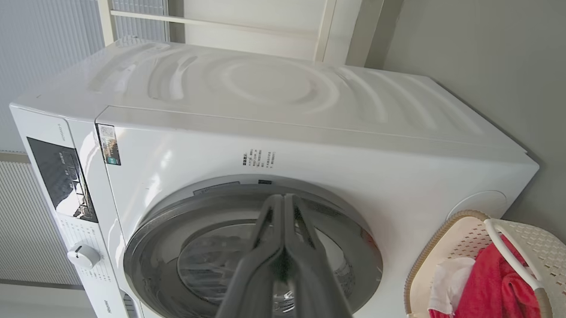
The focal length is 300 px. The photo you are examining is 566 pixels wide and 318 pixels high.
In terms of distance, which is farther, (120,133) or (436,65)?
(436,65)

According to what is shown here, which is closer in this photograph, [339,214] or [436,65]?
[339,214]

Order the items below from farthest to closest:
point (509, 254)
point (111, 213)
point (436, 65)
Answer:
point (436, 65) > point (111, 213) > point (509, 254)

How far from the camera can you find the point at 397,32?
1127mm

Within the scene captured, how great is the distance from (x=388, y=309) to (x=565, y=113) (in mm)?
501

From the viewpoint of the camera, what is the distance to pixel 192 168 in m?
0.445

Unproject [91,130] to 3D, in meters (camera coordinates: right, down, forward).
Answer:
(-0.269, -0.039, 0.405)

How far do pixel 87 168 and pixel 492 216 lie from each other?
683 mm

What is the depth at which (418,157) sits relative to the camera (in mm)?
465

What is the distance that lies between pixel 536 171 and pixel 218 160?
0.529 meters

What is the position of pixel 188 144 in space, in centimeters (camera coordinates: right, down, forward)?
(-13.9, -2.0, 43.0)

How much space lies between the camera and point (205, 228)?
486 millimetres

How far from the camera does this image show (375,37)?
115.7 centimetres

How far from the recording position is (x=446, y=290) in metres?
0.508

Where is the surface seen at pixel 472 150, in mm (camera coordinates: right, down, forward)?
(325, -15, 513)

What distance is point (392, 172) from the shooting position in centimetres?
46.9

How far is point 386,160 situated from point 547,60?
36.4 cm

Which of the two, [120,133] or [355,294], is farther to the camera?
[355,294]

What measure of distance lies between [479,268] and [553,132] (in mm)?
263

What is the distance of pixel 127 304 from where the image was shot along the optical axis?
0.603 m

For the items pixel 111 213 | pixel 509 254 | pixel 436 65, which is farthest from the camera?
pixel 436 65

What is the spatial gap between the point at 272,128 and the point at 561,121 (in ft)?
1.579

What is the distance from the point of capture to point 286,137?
44.6cm
